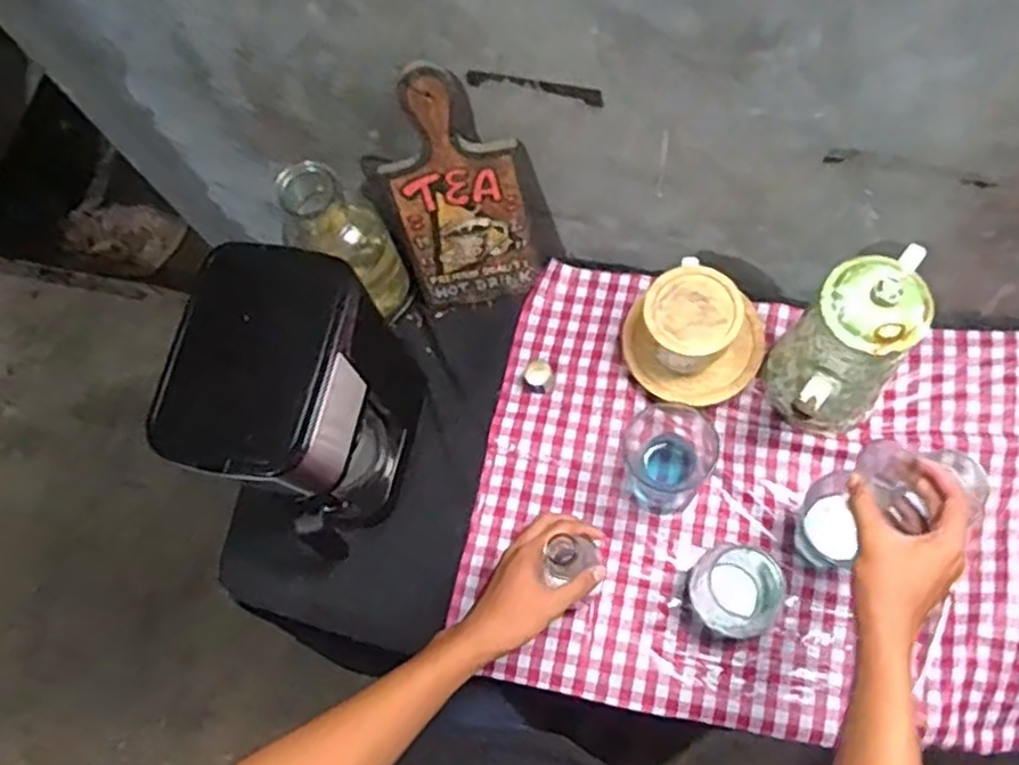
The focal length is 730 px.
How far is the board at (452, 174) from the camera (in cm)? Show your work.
Edges: (423, 62), (472, 304)
Real size: about 25.9 cm
Size in the image = sqrt((472 - 423)^2 + (304 - 62)^2) = 247 px
Distance from the camera = focal length * real size / size in the image = 730 * 25.9 / 247 = 76.5 cm
